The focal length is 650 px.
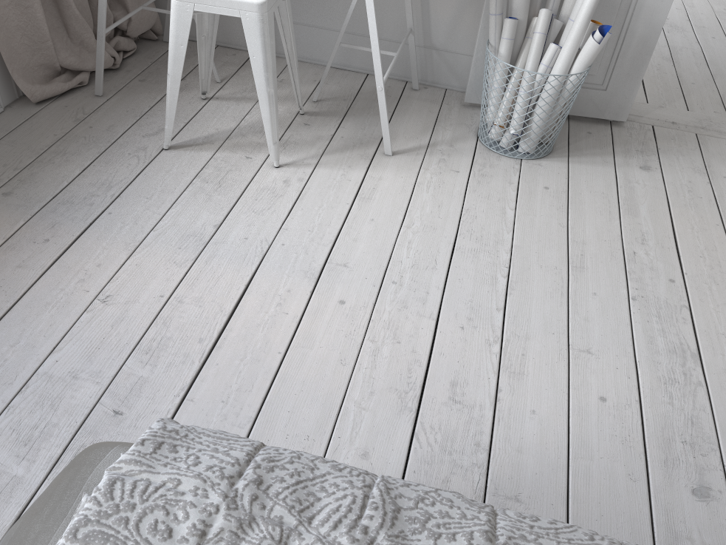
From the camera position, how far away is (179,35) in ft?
6.61

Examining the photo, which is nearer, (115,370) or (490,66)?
(115,370)

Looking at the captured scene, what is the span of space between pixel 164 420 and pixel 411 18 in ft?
7.18

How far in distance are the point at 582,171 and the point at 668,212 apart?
0.33 m

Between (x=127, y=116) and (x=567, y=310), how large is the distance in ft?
5.53

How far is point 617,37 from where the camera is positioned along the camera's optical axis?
96.8 inches

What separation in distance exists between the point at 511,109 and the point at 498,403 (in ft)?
4.03

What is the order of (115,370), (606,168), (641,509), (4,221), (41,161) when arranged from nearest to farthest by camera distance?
1. (641,509)
2. (115,370)
3. (4,221)
4. (41,161)
5. (606,168)

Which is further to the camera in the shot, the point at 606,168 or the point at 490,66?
the point at 606,168

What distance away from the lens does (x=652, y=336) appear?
177 centimetres

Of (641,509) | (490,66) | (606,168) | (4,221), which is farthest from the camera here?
(606,168)

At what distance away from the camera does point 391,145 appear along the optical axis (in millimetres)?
2410

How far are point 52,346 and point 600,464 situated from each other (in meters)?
1.30

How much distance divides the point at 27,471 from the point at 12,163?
1.18m

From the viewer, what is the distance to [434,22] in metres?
2.65

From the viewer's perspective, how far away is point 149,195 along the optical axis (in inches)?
80.6

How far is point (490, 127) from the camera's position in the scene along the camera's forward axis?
8.19ft

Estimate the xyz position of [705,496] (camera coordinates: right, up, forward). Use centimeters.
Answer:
(74, -48, 142)

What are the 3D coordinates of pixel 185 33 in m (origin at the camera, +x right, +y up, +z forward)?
(-0.54, 0.73, 2.01)

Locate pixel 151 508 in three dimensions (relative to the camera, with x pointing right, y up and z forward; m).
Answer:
(-0.21, -0.24, 0.67)

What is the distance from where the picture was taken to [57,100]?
2.44 m

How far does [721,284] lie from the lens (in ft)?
6.47
